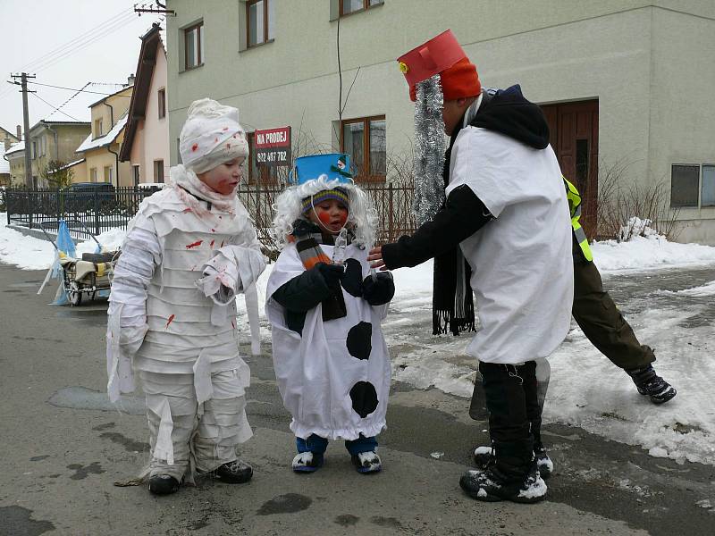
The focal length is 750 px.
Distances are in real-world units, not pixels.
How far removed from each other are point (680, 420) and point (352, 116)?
1270cm

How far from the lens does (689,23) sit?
1141 centimetres

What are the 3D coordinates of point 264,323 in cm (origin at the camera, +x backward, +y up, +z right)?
(-755, -56, -93)

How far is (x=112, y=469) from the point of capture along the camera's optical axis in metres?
3.84

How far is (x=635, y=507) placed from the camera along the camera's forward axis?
3.24 m

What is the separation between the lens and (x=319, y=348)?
141 inches

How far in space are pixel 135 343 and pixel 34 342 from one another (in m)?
4.39

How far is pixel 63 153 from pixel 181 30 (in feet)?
133

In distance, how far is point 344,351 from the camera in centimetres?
359

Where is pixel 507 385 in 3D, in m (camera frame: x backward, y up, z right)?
(-3.27, -0.51, 0.65)

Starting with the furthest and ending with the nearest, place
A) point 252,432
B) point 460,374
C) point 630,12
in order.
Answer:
point 630,12 → point 460,374 → point 252,432

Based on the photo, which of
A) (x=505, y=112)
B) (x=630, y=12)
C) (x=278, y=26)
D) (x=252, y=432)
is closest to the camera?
(x=505, y=112)

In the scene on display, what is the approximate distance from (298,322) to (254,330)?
0.89 ft

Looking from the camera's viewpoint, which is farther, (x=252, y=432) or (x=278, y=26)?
(x=278, y=26)

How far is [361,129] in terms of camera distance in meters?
16.2

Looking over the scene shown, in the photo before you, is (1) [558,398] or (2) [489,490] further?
(1) [558,398]

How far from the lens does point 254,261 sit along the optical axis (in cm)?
364

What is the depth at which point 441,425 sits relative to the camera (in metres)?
4.41

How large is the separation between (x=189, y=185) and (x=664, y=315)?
15.3ft

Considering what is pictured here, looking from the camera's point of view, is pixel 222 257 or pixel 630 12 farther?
pixel 630 12

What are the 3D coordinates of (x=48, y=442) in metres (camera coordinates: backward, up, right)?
(-4.27, -0.99, -1.75)

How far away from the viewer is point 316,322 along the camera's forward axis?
11.7 feet

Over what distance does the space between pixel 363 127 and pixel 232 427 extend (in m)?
13.0
